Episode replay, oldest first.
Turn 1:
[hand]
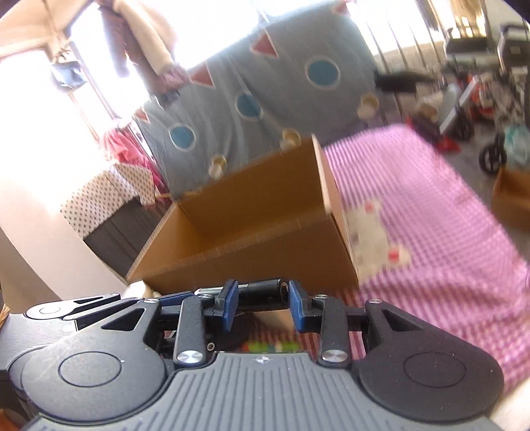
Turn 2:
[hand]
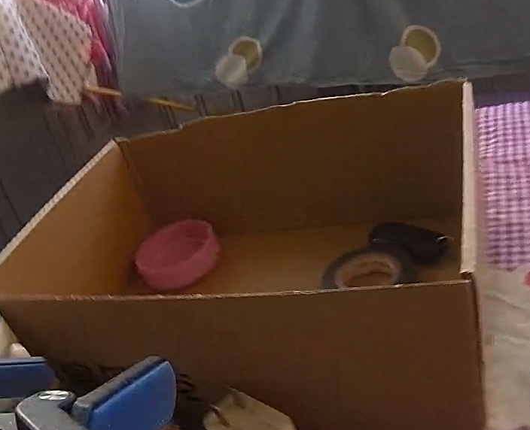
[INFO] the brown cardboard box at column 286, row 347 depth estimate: 24.3 centimeters.
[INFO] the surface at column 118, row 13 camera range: 175.8 centimeters.
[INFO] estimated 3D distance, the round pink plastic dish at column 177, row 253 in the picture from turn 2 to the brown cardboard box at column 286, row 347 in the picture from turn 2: 24.4 centimeters.
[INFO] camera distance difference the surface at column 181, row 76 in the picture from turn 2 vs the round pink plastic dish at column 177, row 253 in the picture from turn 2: 134.0 centimeters.
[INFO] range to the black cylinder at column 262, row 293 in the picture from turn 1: 13.4 centimeters.
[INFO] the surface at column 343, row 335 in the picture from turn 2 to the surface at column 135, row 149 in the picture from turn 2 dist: 30.2 centimeters.
